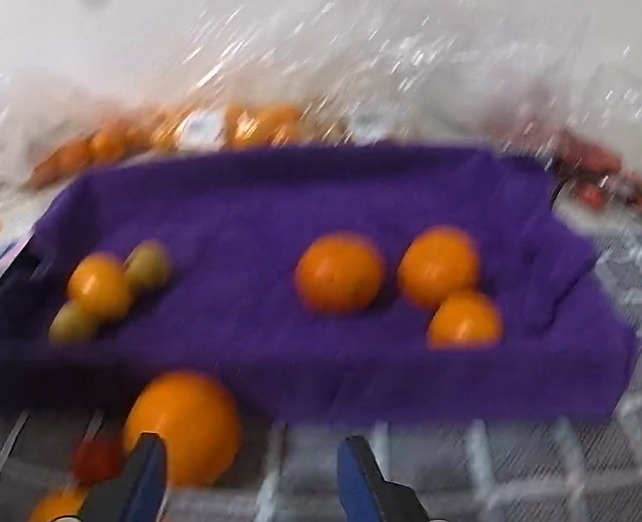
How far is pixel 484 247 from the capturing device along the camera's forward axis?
0.26m

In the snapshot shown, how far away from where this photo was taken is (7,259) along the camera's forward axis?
292 mm

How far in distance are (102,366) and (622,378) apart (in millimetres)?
225

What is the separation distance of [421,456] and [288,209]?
197mm

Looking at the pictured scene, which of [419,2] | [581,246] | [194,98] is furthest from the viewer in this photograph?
[194,98]

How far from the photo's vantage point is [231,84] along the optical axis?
1.329 feet

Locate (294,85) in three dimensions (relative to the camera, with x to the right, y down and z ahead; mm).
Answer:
(-20, -171, 403)

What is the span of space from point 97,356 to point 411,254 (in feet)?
0.51

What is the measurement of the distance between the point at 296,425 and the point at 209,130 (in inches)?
12.36

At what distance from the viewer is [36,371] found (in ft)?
0.53

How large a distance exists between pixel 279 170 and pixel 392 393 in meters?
0.21

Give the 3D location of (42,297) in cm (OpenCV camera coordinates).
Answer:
(-16.6, 1.7, 22.5)

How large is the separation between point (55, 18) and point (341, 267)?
19.77 inches

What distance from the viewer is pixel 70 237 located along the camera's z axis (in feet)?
0.88

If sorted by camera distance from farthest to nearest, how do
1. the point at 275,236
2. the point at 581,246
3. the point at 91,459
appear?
1. the point at 275,236
2. the point at 581,246
3. the point at 91,459

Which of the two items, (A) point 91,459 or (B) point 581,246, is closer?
(A) point 91,459

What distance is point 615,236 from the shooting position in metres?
0.28

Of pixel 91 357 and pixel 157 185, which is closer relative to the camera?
pixel 91 357

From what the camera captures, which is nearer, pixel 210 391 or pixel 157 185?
pixel 210 391

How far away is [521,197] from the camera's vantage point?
257mm

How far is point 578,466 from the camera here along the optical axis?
146 mm

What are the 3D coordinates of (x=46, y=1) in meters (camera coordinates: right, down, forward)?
(-0.317, -0.348, 0.402)

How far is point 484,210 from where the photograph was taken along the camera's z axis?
28.7 centimetres
